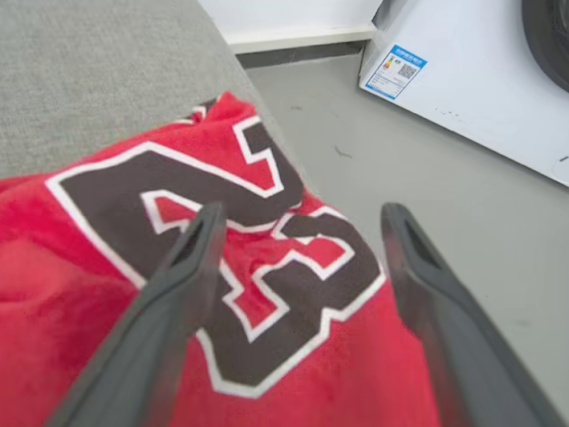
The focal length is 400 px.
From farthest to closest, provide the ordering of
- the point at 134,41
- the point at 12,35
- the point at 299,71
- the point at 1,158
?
1. the point at 299,71
2. the point at 134,41
3. the point at 12,35
4. the point at 1,158

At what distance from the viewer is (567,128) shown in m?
0.65

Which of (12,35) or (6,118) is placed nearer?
(6,118)

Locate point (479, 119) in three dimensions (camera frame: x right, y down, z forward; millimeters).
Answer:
(357, -171, 697)

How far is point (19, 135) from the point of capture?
0.16 m

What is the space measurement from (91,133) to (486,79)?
2.139ft

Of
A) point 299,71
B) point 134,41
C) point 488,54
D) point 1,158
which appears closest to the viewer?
point 1,158

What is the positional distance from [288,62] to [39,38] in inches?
22.89

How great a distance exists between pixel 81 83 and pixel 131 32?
0.05 m

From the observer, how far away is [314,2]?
2.051 ft

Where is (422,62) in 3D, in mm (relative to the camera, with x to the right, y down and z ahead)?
(237, -260, 652)

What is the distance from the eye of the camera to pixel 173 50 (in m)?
0.22

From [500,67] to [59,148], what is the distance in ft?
2.17

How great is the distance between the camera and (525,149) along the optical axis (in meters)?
0.71

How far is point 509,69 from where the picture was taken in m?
0.60

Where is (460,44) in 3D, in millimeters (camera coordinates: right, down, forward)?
(291, -280, 624)

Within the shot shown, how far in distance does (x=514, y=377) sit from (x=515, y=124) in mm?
745

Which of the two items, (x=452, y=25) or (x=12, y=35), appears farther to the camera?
(x=452, y=25)

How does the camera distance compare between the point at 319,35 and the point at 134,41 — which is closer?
the point at 134,41

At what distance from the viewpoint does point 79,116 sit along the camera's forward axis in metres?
0.18

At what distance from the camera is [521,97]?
0.63 metres

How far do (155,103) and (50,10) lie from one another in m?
0.08

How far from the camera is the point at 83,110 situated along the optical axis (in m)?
0.18
